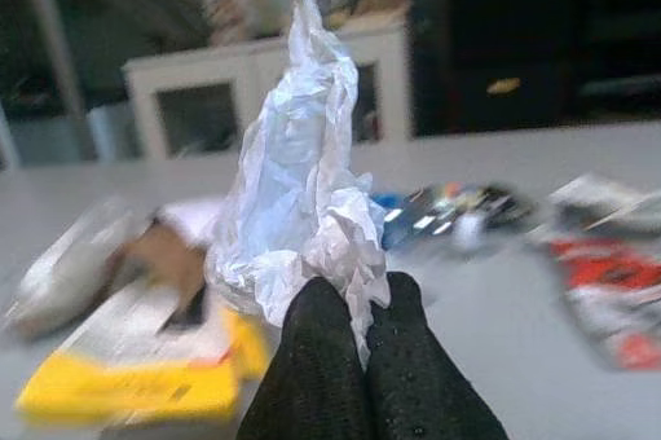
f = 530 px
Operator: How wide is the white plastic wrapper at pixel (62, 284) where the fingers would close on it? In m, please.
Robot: 0.049 m
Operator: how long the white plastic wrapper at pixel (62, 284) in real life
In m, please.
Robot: 0.117 m
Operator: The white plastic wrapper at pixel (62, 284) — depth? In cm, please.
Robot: 36.9 cm
